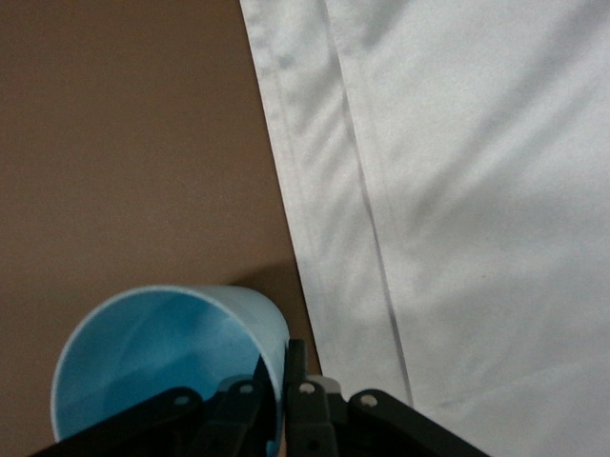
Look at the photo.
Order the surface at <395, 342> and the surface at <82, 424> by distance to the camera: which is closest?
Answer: Looks like the surface at <82, 424>.
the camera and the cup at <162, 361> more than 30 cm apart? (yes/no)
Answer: no
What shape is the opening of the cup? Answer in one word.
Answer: Round
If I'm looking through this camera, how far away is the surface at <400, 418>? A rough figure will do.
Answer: Estimated at 10 cm.
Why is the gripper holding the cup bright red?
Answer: It's black, not red.
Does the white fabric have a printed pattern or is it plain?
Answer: Plain, with soft wrinkles
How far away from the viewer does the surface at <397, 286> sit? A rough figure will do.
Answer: The surface at <397, 286> sits about 19 cm away.
